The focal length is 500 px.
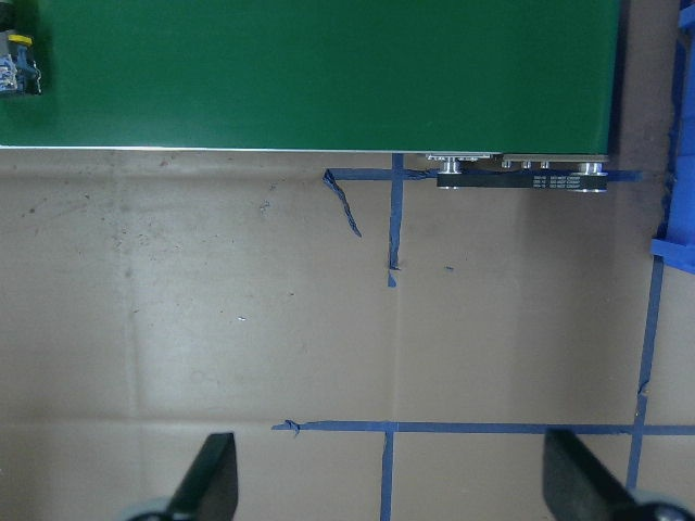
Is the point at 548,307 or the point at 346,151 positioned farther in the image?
the point at 548,307

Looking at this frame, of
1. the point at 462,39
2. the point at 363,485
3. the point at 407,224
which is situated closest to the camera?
the point at 462,39

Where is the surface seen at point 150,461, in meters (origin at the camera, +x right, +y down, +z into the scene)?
(-0.201, 0.203, 0.495)

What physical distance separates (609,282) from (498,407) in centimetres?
15.5

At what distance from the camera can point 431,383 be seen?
476mm

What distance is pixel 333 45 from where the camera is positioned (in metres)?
0.362

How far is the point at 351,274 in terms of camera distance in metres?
0.459

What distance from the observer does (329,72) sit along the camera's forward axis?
1.198ft

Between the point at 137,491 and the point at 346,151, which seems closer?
the point at 346,151

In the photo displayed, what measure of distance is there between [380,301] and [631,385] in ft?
0.824

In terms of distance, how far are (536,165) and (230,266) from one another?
27.5cm

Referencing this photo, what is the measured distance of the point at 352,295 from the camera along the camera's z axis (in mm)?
463

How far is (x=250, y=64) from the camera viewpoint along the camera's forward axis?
1.197 ft

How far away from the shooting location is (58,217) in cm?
45.4

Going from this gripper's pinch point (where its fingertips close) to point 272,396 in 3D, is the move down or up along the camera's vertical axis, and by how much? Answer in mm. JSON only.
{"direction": "down", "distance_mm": 74}

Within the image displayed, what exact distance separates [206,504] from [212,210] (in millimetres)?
363

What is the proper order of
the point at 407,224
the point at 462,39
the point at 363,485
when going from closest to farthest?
the point at 462,39 < the point at 407,224 < the point at 363,485

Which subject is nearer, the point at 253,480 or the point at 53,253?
the point at 53,253

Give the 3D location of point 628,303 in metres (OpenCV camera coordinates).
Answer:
(0.252, 0.042, 0.460)

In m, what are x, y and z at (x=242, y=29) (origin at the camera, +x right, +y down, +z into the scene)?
(-0.080, -0.164, 0.361)

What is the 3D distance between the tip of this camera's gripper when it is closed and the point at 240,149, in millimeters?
273

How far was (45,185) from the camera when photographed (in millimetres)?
449

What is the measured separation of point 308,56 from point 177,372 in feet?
1.022

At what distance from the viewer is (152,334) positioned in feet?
1.550

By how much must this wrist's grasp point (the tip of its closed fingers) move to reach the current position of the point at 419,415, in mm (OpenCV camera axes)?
(52, 92, 322)

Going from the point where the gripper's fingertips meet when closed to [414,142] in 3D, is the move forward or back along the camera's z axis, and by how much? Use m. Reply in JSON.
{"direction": "forward", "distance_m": 0.210}

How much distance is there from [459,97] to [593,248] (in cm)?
19.5
